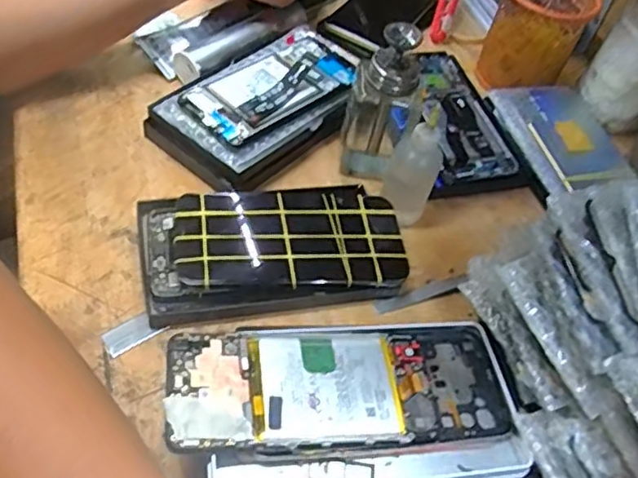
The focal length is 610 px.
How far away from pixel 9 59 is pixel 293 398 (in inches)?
13.38

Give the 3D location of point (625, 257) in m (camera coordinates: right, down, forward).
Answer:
(0.156, 0.009, 0.311)

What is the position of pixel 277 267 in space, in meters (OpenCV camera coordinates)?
(-0.028, 0.019, 0.410)

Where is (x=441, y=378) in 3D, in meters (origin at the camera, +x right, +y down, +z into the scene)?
(0.077, 0.088, 0.384)

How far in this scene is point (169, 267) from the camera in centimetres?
40.8

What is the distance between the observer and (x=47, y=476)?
0.194 meters

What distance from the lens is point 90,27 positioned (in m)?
0.482

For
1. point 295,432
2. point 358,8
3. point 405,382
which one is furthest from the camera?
point 358,8

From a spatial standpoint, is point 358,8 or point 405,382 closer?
point 405,382

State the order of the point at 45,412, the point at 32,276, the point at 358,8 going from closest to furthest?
the point at 45,412, the point at 32,276, the point at 358,8

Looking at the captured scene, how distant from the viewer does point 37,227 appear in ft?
1.404

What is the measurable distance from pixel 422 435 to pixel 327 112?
276 mm

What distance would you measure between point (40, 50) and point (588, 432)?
463 mm

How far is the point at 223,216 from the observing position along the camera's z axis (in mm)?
426

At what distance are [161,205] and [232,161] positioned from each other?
2.42 inches

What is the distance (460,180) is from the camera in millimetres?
502

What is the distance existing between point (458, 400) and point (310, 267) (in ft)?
0.417

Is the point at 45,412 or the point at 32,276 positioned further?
the point at 32,276

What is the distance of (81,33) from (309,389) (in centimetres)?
33.5

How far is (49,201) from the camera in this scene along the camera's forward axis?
44.4cm

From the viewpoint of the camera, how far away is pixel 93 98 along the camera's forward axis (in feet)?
1.689

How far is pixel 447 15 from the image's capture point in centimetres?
64.4
